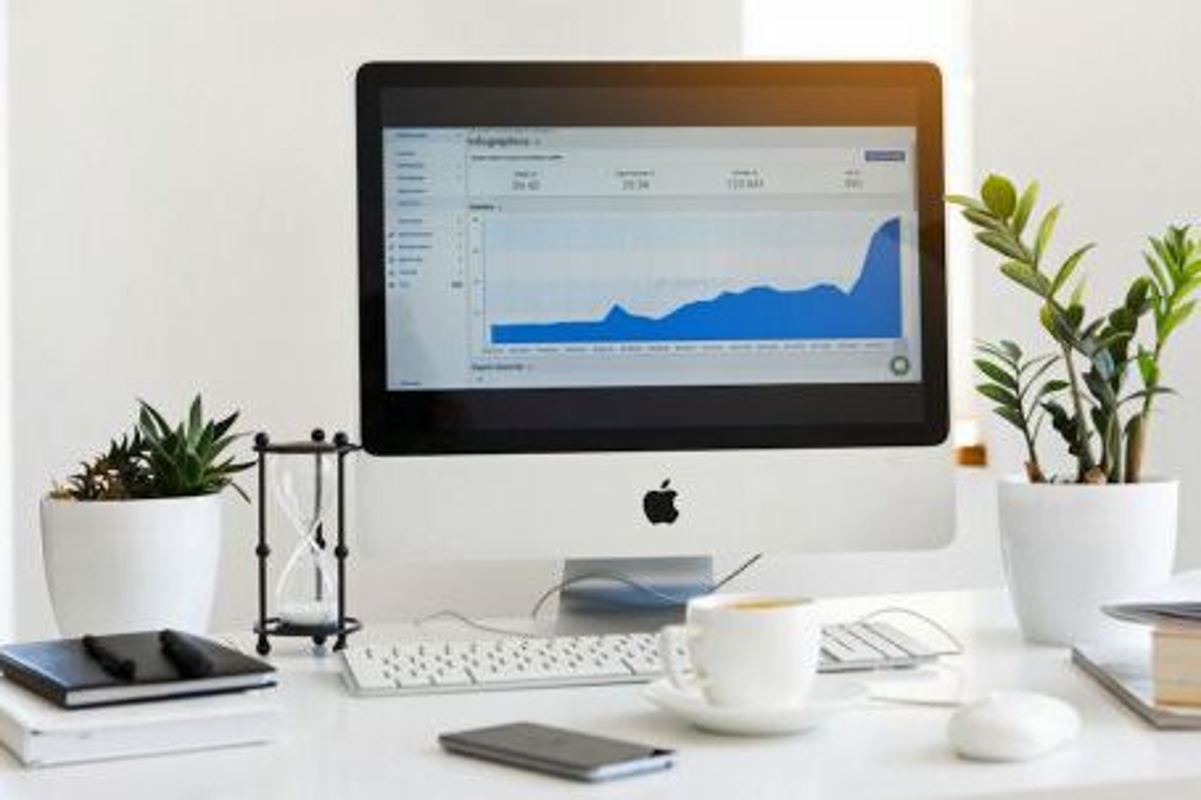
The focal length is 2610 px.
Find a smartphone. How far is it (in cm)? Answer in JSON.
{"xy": [558, 751], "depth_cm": 159.7}
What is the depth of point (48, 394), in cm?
259.1
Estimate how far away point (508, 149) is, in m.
2.101
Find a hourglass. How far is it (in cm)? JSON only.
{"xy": [310, 545], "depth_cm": 202.8}
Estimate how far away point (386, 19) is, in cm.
267.9
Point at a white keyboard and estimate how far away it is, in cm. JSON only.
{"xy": [582, 661], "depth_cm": 185.9}
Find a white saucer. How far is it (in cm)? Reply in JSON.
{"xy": [758, 716], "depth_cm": 163.7}
